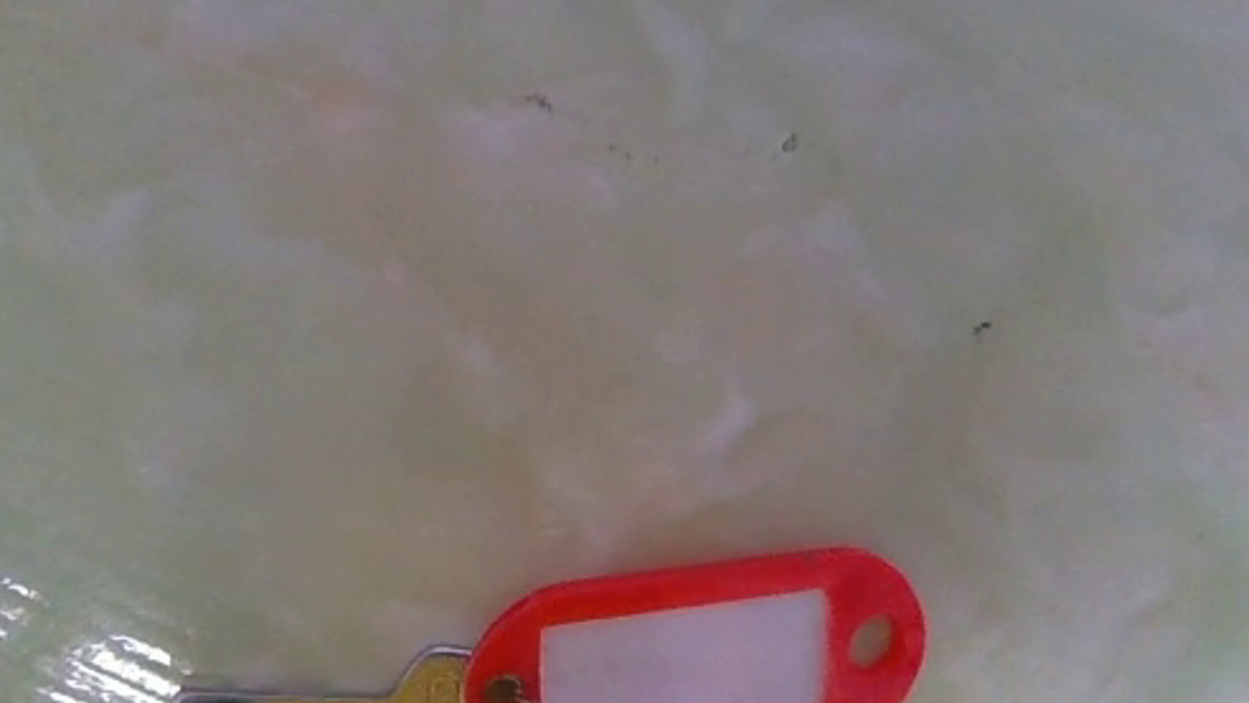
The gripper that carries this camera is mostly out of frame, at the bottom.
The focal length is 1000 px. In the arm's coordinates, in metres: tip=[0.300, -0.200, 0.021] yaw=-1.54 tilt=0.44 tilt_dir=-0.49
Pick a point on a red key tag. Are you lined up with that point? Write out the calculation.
Red key tag: at (625, 658)
Going straight down, the gripper lands at: (603, 668)
Gap right in the picture ≈ 0.002 m
Gap up in the picture ≈ 0.001 m
Picture right, in the arm's axes = (cos(yaw), sin(yaw)) = (cos(-1.54), sin(-1.54)) = (0.031, -1.000)
Picture up, in the arm's axes = (-sin(yaw), cos(yaw)) = (1.000, 0.031)
Move = gap right · picture right + gap up · picture up = 0.002 · (0.031, -1.000) + 0.001 · (1.000, 0.031) = (0.001, -0.002) m
New position = tip + move = (0.300, -0.200) + (0.001, -0.002) = (0.301, -0.202) m
Length of the move = √(0.001² + (-0.002)²) = 0.002 m
Lined up (within 0.02 m)? 0.002 < 0.02, so yes
